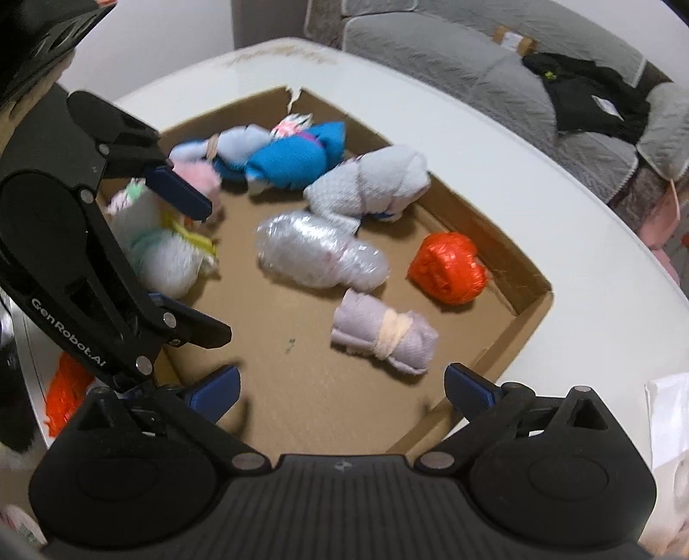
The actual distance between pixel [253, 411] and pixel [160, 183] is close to 15.6 centimetres.
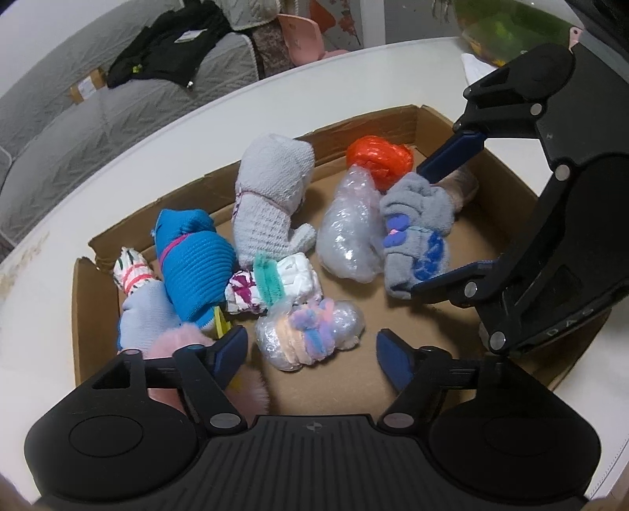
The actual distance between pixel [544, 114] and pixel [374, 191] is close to 11.4 centimetres.
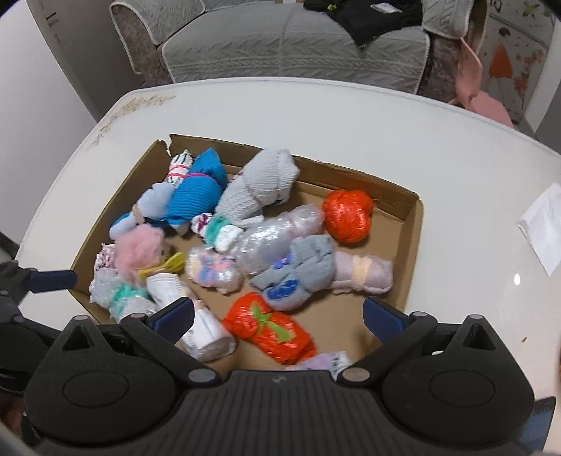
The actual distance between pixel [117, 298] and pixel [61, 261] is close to 26.7 centimetres.
